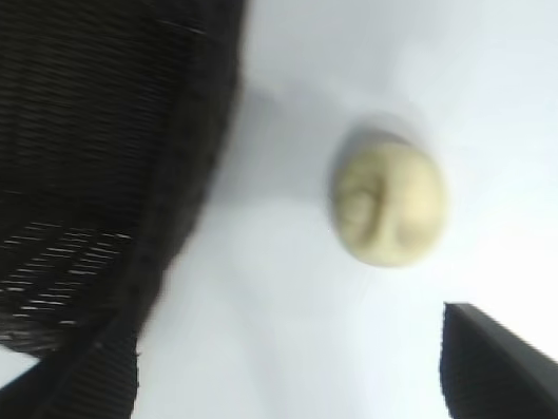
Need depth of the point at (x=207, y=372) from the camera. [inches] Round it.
12 inches.
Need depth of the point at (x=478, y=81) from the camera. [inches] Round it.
10 inches.
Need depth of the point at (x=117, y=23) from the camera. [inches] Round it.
11 inches.
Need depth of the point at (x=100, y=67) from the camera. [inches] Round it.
12 inches.
